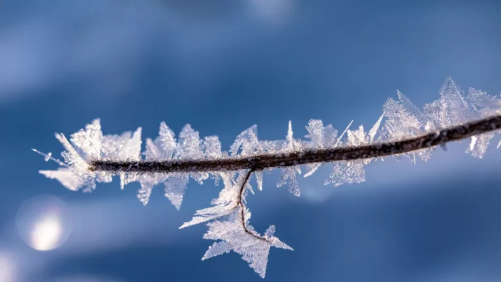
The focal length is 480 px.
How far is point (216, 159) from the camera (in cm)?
7.5
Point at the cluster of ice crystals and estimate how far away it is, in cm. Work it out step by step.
Location: (94, 151)
Endpoints: (42, 173), (140, 140)
Size in the image = √((140 − 42)² + (173 − 140)²) = 103 px
True size ≈ 1.7 cm
Depth = focal length × true size ÷ size in the image = 480 × 1.7 ÷ 103 = 7.9 cm
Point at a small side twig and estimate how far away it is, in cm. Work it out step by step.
Location: (243, 207)
Endpoints: (247, 172), (251, 235)
Size in the image = √((251 − 247)² + (235 − 172)²) = 63 px
True size ≈ 1.1 cm
Depth = focal length × true size ÷ size in the image = 480 × 1.1 ÷ 63 = 8.4 cm
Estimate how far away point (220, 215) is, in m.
0.085
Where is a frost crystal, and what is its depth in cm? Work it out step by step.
Location: (242, 241)
Endpoints: (209, 229), (292, 249)
Size in the image = √((292 − 209)² + (249 − 229)²) = 85 px
True size ≈ 1.5 cm
Depth = focal length × true size ÷ size in the image = 480 × 1.5 ÷ 85 = 8.5 cm
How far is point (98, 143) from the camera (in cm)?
7.9
